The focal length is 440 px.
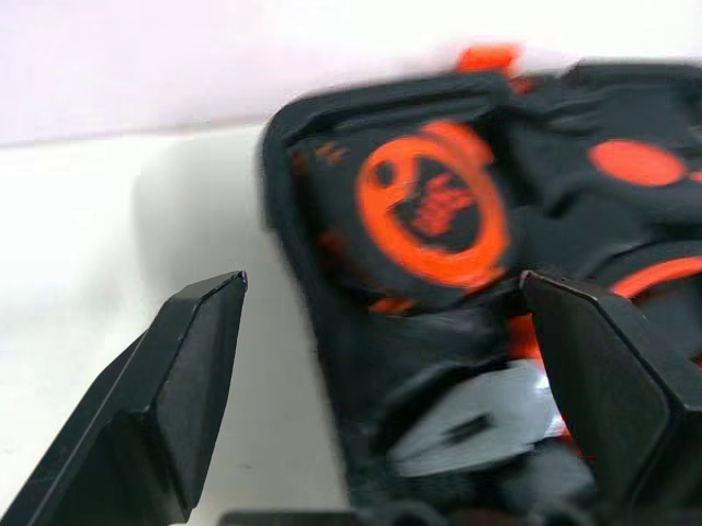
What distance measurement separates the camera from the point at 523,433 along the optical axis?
0.10 meters

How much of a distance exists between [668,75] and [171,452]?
9.13 inches

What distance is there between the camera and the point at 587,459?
78mm

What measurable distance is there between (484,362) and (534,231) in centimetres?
4.7

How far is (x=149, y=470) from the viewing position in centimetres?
6.1

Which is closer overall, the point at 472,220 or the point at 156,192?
the point at 472,220

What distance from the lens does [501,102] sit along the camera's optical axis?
148 millimetres

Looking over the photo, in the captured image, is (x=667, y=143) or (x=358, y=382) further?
(x=667, y=143)

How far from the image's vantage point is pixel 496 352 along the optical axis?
11.3 centimetres

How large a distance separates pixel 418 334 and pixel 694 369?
0.187ft

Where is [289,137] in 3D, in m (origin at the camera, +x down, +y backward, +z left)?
(-0.034, -0.116, 0.017)

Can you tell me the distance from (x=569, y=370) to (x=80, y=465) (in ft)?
0.27

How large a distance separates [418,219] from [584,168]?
0.07m

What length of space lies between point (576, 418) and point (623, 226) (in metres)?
0.08

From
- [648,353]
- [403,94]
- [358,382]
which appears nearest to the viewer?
[648,353]

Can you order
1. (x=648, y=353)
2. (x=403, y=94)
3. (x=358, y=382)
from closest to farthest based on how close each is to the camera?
(x=648, y=353) → (x=358, y=382) → (x=403, y=94)

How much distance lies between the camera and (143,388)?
0.06 meters

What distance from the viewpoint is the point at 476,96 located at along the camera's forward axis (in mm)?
147

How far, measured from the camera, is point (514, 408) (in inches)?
4.12

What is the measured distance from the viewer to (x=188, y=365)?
0.224 feet

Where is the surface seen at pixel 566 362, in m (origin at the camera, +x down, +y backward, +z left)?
(0.019, -0.084, -0.042)

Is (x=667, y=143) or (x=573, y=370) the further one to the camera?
(x=667, y=143)

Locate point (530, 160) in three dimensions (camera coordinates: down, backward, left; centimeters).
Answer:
(-3.4, -14.2, -5.9)
